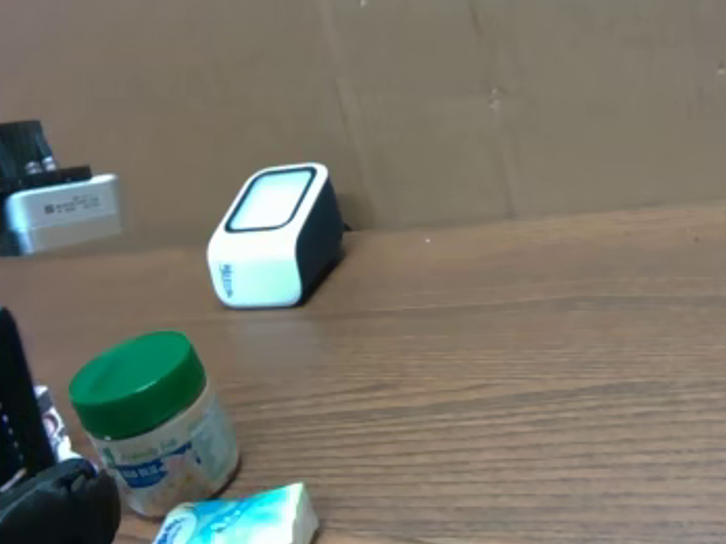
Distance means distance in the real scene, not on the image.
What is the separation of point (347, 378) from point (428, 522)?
0.151 m

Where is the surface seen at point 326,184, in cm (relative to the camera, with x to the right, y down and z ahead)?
(-3.0, -7.9, 61.9)

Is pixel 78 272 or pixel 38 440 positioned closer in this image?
pixel 38 440

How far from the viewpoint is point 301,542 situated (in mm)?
328

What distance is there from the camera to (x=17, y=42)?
31.02 inches

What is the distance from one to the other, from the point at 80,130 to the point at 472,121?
0.464 meters

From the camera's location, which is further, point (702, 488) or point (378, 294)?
point (378, 294)

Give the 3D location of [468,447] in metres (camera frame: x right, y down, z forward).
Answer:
(0.060, 0.098, 0.376)

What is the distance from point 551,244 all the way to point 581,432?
0.238 meters

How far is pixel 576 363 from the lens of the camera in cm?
41.2

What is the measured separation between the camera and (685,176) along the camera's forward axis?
0.556 metres

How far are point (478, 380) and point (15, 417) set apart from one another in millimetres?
262

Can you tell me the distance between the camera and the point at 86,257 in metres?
0.876

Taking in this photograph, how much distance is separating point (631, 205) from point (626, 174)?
1.21 inches

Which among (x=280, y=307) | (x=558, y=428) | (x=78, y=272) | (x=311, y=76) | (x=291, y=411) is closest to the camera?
(x=558, y=428)

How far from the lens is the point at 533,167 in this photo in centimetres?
61.0

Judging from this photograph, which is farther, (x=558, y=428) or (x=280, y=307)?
(x=280, y=307)

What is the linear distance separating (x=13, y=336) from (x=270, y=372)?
0.280 metres

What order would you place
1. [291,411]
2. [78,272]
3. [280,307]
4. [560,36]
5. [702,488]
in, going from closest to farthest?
[702,488], [291,411], [560,36], [280,307], [78,272]

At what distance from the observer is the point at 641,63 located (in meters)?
0.528

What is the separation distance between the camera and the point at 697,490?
0.986ft

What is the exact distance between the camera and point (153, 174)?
2.624 feet

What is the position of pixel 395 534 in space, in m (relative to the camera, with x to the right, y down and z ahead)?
(0.017, 0.129, 0.337)
